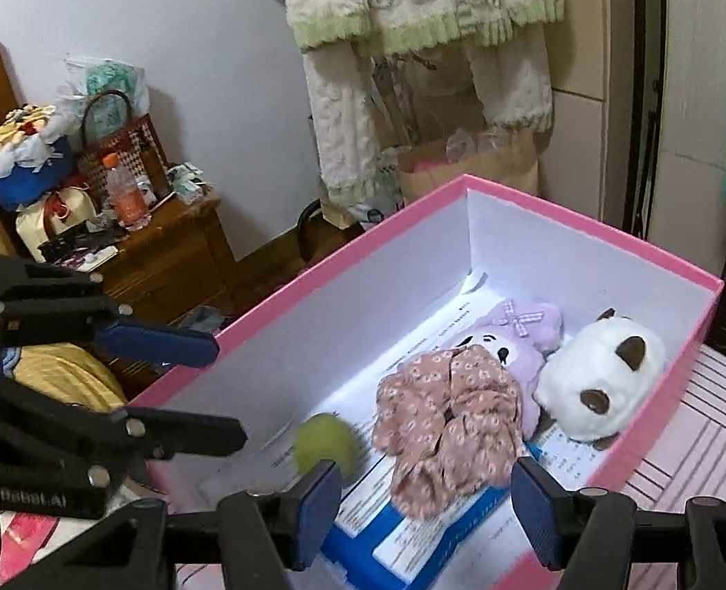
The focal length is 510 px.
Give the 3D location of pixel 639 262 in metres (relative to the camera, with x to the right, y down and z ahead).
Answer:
(0.169, -0.024, 0.286)

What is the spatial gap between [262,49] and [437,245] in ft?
3.998

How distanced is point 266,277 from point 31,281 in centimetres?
145.6

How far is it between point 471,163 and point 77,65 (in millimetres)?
975

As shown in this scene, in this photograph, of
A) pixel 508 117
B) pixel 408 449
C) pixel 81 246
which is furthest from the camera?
pixel 508 117

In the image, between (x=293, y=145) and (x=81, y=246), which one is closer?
(x=81, y=246)

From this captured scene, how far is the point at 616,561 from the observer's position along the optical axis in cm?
6.4

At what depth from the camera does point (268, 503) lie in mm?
101

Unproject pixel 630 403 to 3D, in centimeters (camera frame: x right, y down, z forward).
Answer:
(15.3, 6.0, 26.2)

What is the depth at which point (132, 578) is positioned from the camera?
2.39 inches

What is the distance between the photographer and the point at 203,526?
0.288ft

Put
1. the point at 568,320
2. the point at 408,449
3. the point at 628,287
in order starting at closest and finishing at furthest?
the point at 408,449 < the point at 628,287 < the point at 568,320

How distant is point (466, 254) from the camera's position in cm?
41.3

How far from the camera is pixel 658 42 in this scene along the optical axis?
79.9 cm

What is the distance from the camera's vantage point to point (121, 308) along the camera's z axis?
21.2 cm

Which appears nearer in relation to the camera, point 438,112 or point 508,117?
point 508,117

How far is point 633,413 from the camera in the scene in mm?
265

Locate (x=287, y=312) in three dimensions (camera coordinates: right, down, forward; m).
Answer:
(-0.046, 0.010, 0.315)

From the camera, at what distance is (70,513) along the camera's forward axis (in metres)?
0.130

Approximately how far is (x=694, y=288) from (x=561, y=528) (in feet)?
0.760

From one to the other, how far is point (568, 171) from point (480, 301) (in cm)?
96.1

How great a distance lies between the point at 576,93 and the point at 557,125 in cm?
10.9

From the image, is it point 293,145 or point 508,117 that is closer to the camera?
point 508,117
